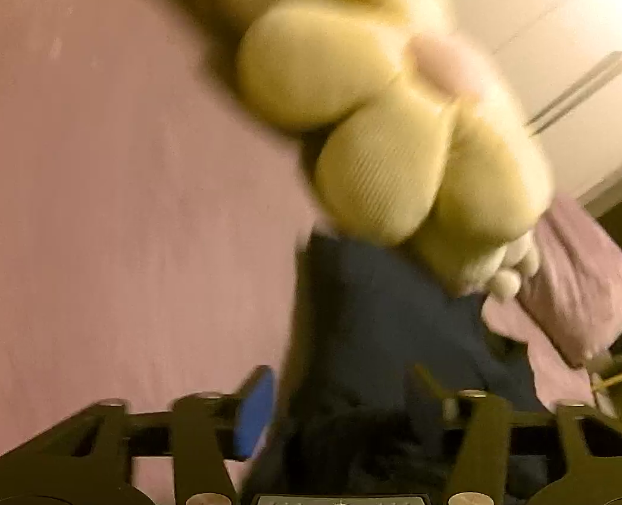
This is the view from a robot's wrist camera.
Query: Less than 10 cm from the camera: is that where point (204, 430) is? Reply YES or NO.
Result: YES.
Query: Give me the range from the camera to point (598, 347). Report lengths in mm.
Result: Roughly 812 mm.
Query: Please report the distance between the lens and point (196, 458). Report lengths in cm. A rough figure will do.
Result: Roughly 7 cm.
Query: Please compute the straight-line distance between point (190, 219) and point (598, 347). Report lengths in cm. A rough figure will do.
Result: Roughly 89 cm.
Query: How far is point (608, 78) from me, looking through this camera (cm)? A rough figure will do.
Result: Roughly 164 cm.
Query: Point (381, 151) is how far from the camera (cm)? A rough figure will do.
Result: Roughly 48 cm.
